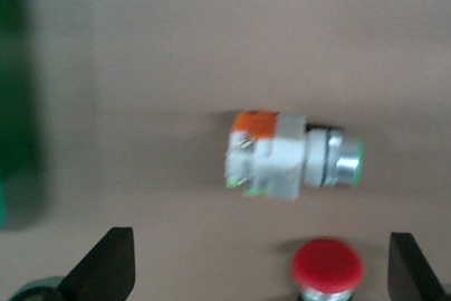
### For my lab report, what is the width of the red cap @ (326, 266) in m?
0.04 meters

